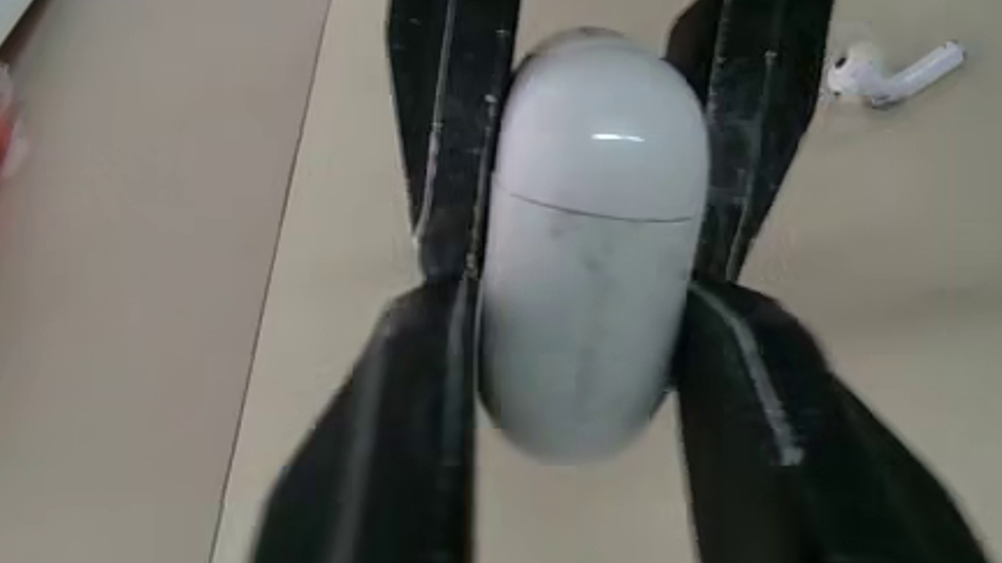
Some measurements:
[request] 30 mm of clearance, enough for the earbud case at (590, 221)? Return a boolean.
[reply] True
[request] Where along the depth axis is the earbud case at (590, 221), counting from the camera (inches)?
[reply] Around 3.2 in.
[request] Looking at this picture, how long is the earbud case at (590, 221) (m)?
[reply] Around 0.042 m.
